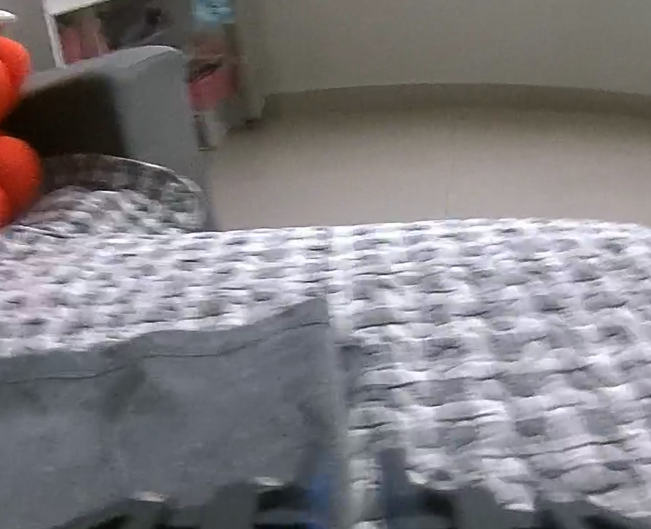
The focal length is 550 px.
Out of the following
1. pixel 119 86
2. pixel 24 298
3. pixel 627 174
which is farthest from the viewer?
pixel 627 174

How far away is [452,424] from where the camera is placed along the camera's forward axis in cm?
24.5

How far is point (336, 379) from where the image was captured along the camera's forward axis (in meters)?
0.247

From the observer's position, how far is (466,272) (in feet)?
1.144

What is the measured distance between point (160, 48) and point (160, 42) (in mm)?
1296

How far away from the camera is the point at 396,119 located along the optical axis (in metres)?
1.978

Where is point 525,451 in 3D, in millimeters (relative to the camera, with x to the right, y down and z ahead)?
(90, 83, 224)

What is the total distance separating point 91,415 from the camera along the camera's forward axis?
258mm

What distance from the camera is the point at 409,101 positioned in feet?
6.889

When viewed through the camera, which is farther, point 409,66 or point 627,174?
point 409,66

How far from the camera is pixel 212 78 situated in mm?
1934

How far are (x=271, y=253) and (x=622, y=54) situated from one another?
1999mm

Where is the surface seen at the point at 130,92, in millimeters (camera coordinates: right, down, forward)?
(-250, -224, 645)

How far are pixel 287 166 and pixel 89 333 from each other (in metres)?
1.437

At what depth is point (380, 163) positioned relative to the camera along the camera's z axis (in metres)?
1.658

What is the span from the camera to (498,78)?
1.982 metres

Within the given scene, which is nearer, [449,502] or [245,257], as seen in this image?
[449,502]

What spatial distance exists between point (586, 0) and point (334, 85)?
1.062 m

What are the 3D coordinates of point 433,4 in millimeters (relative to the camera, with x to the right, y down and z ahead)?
(395, -1004, 1888)

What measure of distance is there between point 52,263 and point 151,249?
0.098 metres

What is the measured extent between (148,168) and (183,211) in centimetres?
7.5

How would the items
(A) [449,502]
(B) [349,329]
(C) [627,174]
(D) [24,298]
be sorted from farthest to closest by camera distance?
(C) [627,174] → (D) [24,298] → (B) [349,329] → (A) [449,502]

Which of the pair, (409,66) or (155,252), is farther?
(409,66)
